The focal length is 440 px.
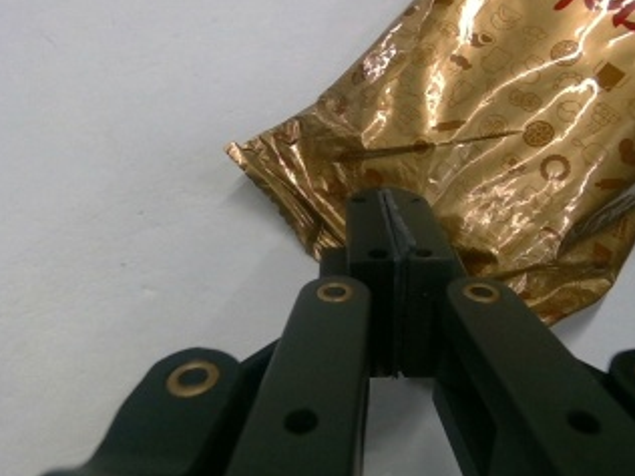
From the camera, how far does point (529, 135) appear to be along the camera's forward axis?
3.77 inches

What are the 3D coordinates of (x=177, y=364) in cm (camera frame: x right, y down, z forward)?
(-2.0, 1.8, 6.3)

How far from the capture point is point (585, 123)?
0.301 ft

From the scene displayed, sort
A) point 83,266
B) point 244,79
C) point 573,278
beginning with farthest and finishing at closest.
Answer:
point 244,79, point 83,266, point 573,278

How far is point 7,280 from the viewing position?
111 millimetres

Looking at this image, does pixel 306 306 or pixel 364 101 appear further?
pixel 364 101

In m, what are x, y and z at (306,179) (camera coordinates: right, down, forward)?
(-0.002, -0.014, 0.105)

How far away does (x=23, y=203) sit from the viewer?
0.397 feet

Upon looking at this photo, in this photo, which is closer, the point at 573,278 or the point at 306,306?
the point at 306,306

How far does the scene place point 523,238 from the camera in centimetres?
9.1

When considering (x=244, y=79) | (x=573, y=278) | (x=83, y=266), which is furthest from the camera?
(x=244, y=79)

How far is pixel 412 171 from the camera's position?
0.10 metres

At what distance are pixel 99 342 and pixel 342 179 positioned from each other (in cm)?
6.8

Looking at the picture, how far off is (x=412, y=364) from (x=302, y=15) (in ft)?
0.40

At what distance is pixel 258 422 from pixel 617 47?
0.346ft

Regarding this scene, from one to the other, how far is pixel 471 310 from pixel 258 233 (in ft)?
0.21

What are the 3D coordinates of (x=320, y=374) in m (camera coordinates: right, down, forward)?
(0.000, 0.018, 0.057)

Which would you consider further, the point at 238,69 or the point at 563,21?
the point at 238,69

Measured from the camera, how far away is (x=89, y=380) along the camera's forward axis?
10.0 centimetres

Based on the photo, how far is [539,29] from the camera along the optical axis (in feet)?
0.33

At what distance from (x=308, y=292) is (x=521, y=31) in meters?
0.08

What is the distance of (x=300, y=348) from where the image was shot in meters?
0.06

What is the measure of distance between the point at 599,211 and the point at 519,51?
0.140 ft
